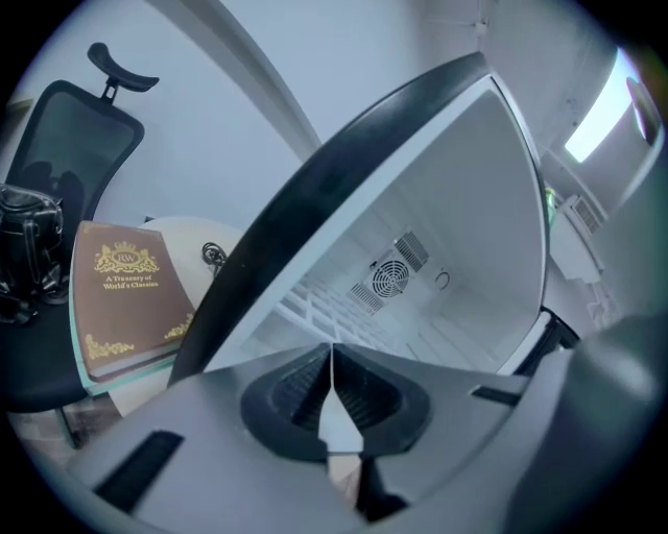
Of the point at [333, 124] and the point at [194, 261], the one nearer the lens is the point at [194, 261].
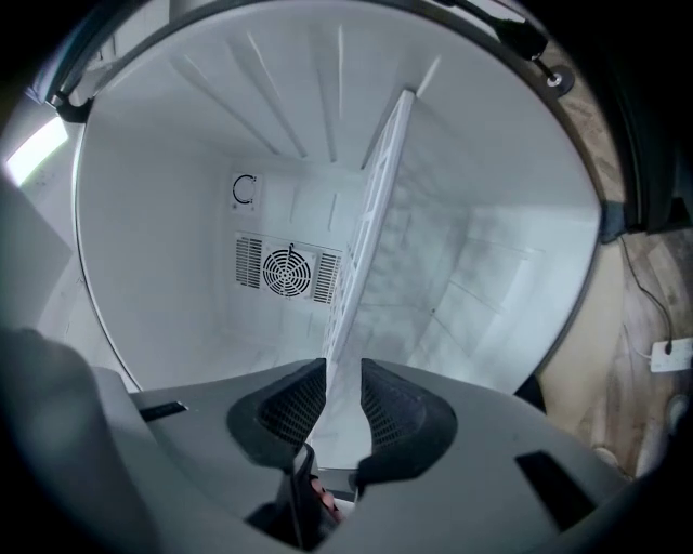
Of the point at [470, 187] and the point at [325, 220], the one nearer the lens is the point at [470, 187].
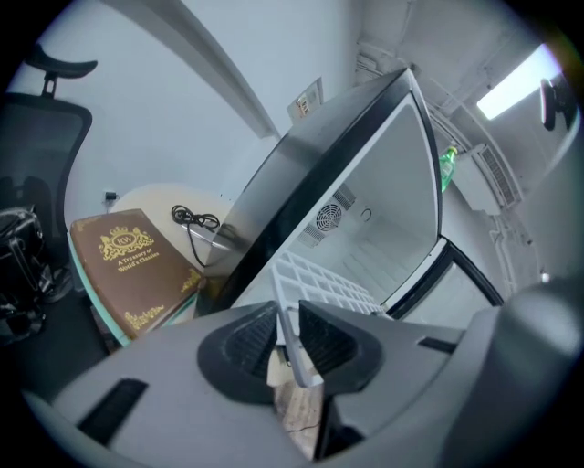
Of the point at [376, 185] and the point at [359, 235], the one nearer the lens is the point at [376, 185].
